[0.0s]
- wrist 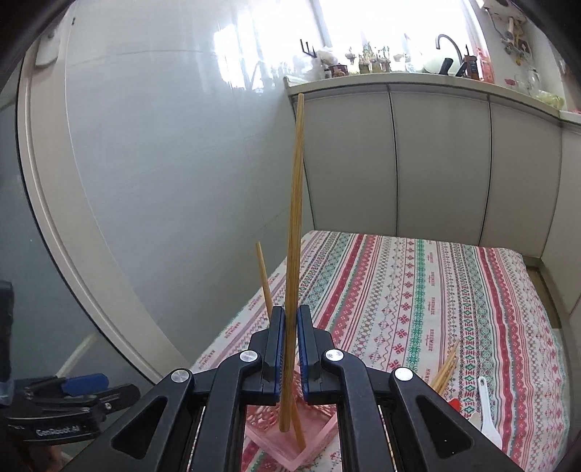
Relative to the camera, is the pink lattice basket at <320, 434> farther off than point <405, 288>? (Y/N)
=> N
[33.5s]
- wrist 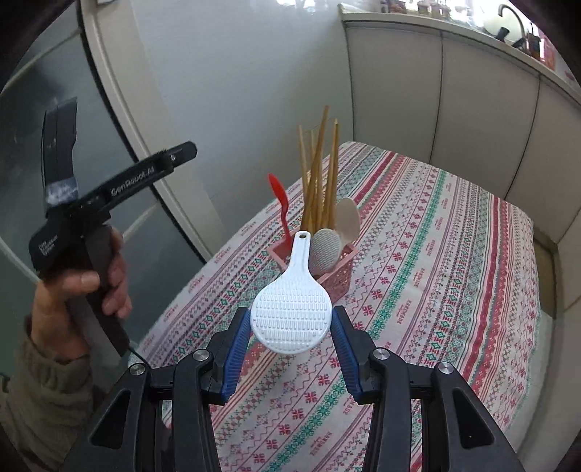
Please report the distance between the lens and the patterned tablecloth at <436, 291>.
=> Maybe 29.8cm.
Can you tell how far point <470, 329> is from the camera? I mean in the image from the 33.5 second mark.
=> Around 24.1cm.
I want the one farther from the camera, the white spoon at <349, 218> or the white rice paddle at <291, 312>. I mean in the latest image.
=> The white spoon is further away.
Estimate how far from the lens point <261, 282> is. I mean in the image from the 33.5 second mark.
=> It's about 35.7cm away.
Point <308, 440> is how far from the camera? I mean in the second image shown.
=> It's about 20.9cm away.
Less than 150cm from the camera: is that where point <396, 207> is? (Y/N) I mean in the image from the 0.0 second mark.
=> Y
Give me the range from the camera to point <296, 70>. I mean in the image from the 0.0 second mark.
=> Looks like 77.7cm.
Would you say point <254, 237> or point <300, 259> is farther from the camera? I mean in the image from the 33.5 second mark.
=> Looks like point <254, 237>.
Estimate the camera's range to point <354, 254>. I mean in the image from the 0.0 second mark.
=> Around 48.3cm.
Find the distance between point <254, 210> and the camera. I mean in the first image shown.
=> Somewhere near 69.6cm.
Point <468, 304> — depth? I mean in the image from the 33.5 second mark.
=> Depth: 27.0cm.
